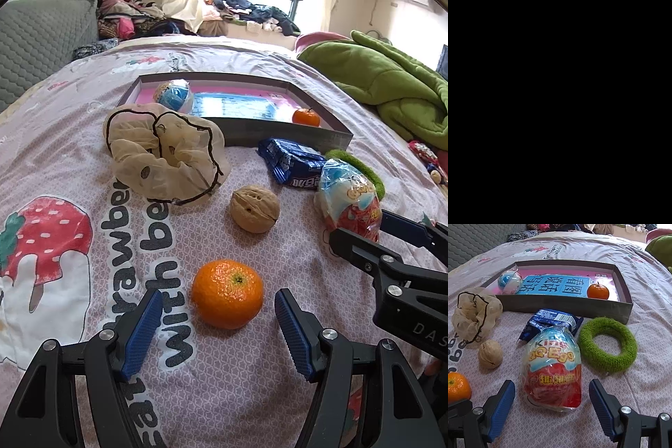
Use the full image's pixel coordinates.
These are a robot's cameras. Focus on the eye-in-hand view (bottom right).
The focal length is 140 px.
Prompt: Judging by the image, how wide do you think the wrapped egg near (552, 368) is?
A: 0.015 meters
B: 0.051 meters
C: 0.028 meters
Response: B

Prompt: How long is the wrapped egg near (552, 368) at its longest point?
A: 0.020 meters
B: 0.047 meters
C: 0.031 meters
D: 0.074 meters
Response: D

